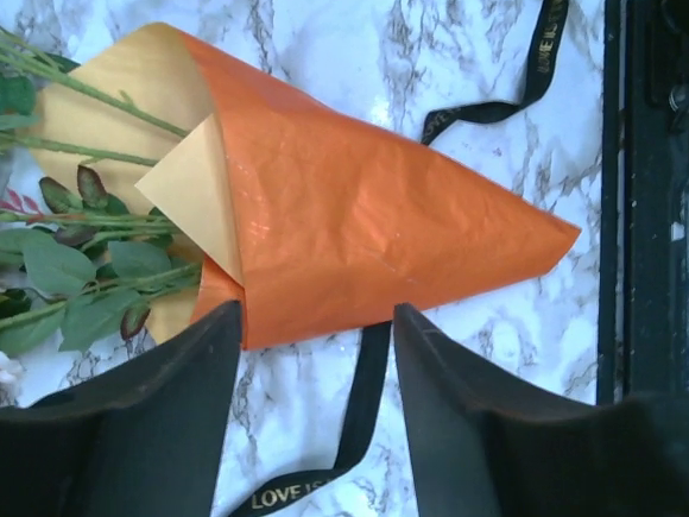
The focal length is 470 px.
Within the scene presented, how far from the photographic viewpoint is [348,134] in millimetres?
289

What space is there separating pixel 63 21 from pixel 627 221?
0.494 metres

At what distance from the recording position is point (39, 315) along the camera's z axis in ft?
0.886

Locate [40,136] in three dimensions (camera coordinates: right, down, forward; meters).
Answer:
(-0.206, -0.083, 0.308)

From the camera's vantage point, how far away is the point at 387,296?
31.4 centimetres

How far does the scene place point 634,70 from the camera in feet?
1.461

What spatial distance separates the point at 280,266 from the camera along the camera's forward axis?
266 mm

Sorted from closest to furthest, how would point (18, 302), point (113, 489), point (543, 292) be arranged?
point (113, 489), point (18, 302), point (543, 292)

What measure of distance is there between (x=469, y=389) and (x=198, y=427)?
61 millimetres

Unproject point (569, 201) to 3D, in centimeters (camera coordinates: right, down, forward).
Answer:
(20.1, -5.1, 41.7)

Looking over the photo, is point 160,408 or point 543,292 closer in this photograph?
point 160,408

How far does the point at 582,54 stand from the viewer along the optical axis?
43.2 centimetres

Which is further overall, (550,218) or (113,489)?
(550,218)

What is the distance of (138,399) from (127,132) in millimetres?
298

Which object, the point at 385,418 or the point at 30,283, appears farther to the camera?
the point at 385,418

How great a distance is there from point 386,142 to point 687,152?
1.121 ft

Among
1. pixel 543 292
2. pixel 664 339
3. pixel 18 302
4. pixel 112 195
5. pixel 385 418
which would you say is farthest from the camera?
pixel 664 339

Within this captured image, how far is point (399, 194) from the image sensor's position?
30.6 centimetres

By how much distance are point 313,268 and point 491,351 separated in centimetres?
19.3

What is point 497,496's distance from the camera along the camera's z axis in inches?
2.43

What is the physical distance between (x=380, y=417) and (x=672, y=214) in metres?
0.342

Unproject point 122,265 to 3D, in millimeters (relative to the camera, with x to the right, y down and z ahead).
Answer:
(-140, 4, 289)

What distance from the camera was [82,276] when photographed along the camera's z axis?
0.283 metres
